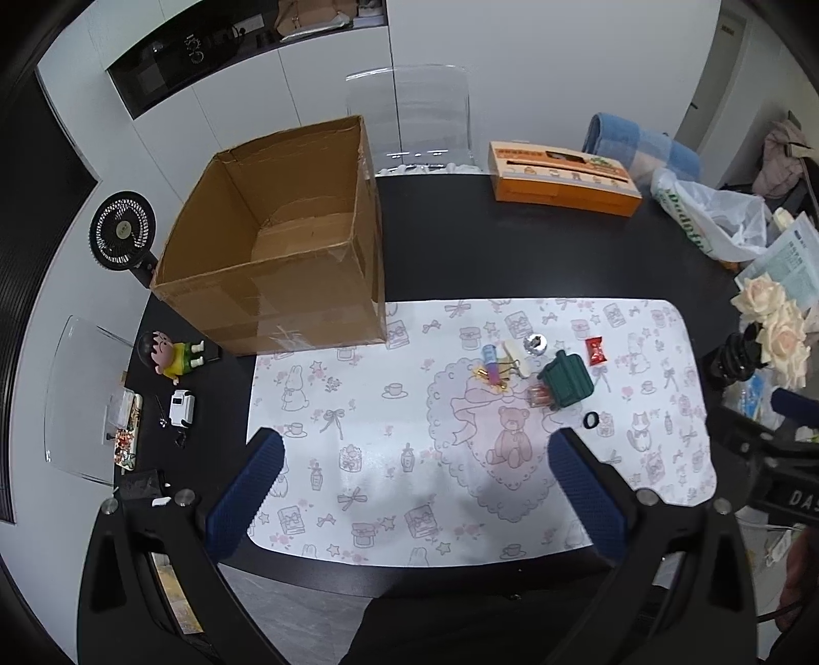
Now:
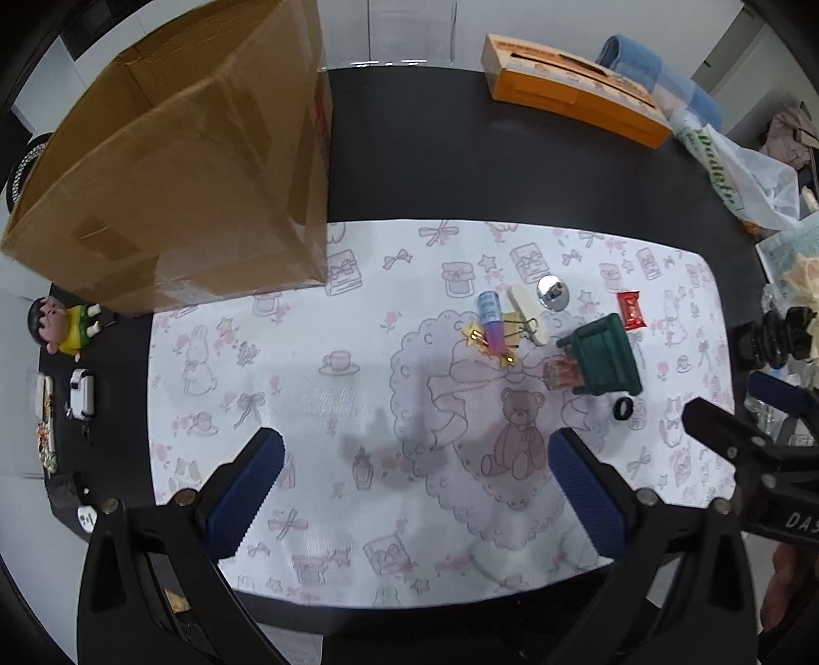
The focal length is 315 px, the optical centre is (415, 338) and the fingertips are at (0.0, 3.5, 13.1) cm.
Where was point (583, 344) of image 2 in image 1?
[550, 375]
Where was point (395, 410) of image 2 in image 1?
[430, 419]
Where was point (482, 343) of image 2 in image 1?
[485, 377]
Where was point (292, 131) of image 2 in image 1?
[370, 249]
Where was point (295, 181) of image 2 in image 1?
[373, 281]
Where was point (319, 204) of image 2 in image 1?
[382, 290]
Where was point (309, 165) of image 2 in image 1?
[377, 267]
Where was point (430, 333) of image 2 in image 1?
[452, 372]
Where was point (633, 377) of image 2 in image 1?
[588, 396]
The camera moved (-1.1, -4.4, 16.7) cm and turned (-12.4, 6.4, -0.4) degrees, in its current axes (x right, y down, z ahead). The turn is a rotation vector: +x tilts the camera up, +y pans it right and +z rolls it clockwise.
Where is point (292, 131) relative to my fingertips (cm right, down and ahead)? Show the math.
Same point in image 1: (370, 249)
Lens distortion: too large to triangulate
Depth by eye ≈ 16.6 cm
Right of the camera ≈ -8.3 cm
Down from the camera ≈ -13.9 cm
From the fingertips = (right, down, depth) − fingertips = (-8.3, -13.9, 16.6) − (0.0, 3.5, 13.1) = (-8.3, -17.4, 3.5) cm
Between the fingers? no
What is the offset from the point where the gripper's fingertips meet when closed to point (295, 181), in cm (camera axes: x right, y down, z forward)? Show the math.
Same point in image 1: (373, 281)
Lens distortion: too large to triangulate
Depth by eye ≈ 18.2 cm
Right of the camera ≈ -8.1 cm
Down from the camera ≈ -10.5 cm
From the fingertips = (right, down, depth) − fingertips = (-8.1, -10.5, 18.2) − (0.0, 3.5, 13.1) = (-8.1, -14.0, 5.1) cm
Between the fingers? no
